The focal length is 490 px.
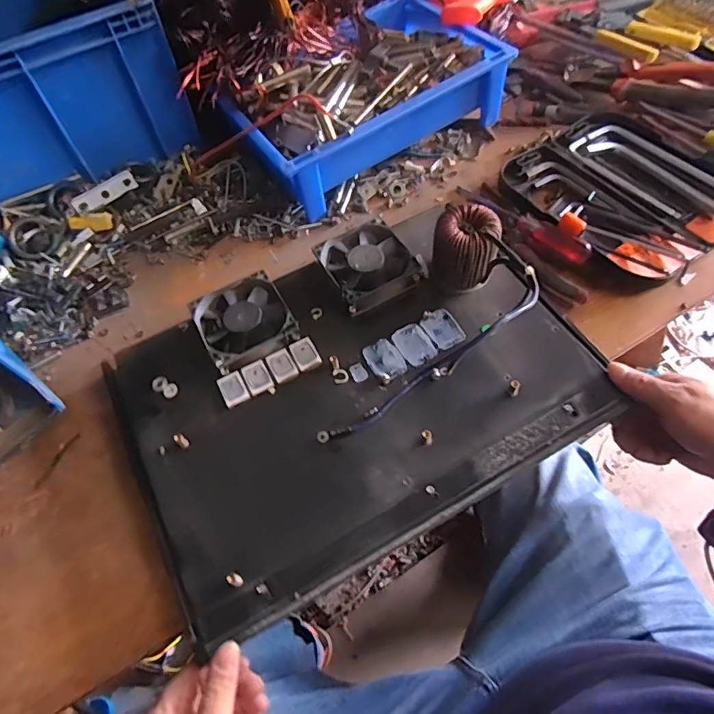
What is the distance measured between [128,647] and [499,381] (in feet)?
1.178

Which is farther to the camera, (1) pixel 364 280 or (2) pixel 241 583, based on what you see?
(1) pixel 364 280

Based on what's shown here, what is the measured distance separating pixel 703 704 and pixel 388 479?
0.750 ft

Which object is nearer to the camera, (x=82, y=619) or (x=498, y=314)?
(x=82, y=619)

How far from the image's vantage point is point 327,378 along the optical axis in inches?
17.12

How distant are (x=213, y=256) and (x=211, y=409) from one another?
0.671 ft

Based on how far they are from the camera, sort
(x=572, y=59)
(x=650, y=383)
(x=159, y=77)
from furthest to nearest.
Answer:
(x=572, y=59) → (x=159, y=77) → (x=650, y=383)

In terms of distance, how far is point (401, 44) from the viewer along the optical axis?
0.578m

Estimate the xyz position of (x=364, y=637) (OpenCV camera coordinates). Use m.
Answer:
(0.014, 0.528, 0.921)

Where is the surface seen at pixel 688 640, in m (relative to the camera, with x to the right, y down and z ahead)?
(0.288, 0.247, 0.426)

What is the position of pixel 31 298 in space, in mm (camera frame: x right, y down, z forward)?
(-342, -62, 515)

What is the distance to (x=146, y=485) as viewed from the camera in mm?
398

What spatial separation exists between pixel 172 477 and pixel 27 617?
142mm

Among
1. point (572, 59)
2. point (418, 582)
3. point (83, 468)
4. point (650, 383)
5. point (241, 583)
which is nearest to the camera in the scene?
point (241, 583)

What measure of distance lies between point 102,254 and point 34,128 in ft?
0.455

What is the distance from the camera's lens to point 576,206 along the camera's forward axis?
52.3 cm

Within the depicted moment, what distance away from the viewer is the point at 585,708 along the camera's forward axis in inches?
11.81

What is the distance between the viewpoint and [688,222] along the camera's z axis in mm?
504

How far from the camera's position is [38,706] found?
0.344 m

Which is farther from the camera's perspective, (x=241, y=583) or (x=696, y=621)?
(x=696, y=621)

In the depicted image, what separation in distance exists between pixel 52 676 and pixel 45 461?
0.170m

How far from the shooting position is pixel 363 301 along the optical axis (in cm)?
46.0

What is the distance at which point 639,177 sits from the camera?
0.540 meters
